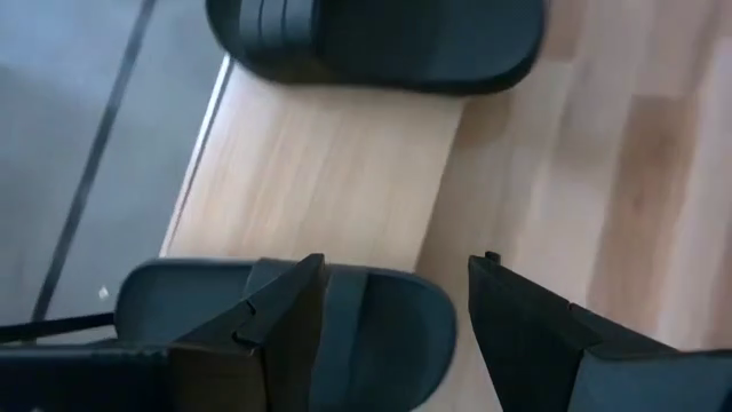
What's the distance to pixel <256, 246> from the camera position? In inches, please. Estimated at 11.7in.
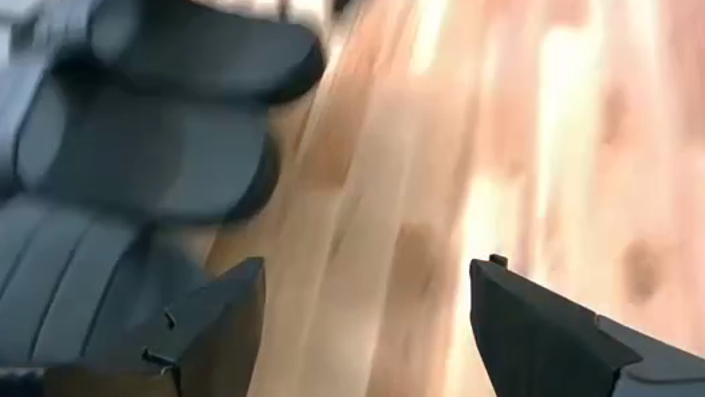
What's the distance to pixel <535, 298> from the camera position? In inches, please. Estimated at 3.2in.
